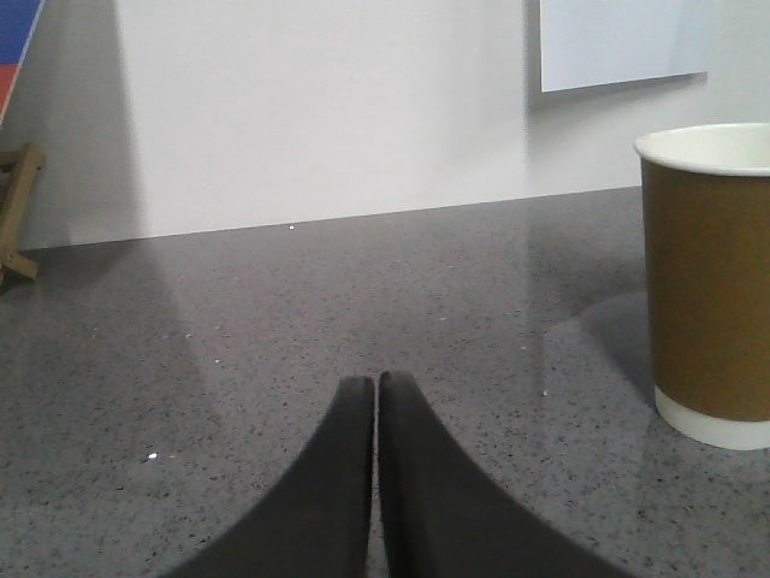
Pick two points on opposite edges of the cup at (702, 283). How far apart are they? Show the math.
True size ≈ 14.6 cm
Edges: (702, 125), (702, 442)
Size in the image = 442 - 125 = 317 px
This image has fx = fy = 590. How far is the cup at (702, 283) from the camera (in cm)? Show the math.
Depth = focal length * true size / size in the image = 590 * 14.6 / 317 = 27.2 cm
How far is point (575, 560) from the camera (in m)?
0.061
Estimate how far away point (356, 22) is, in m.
0.591
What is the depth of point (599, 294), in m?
0.389
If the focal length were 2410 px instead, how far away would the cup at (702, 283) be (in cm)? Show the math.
Depth = focal length * true size / size in the image = 2410 * 14.6 / 317 = 111.0 cm
